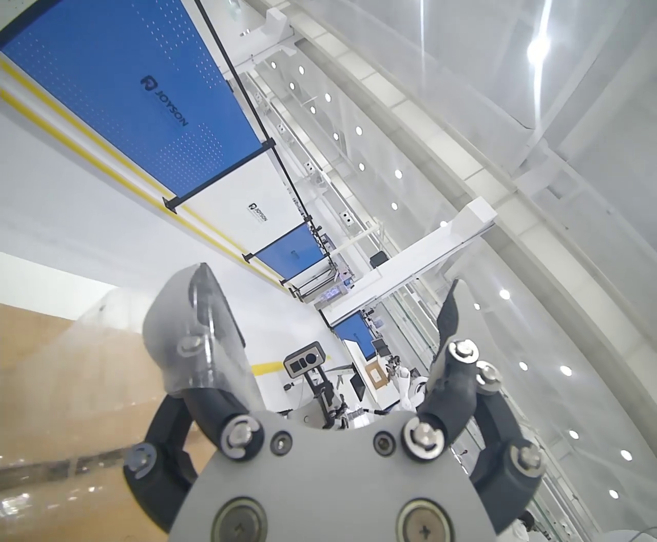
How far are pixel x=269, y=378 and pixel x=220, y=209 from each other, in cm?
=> Straight line: 182.6 centimetres.
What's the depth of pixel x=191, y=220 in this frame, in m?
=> Estimated at 2.552 metres.
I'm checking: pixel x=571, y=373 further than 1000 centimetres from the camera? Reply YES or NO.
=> NO
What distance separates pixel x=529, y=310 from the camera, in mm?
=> About 6553 millimetres from the camera.
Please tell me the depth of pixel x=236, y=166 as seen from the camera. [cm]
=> The camera is 229.4 centimetres from pixel x=236, y=166.
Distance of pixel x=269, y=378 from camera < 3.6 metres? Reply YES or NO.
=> YES
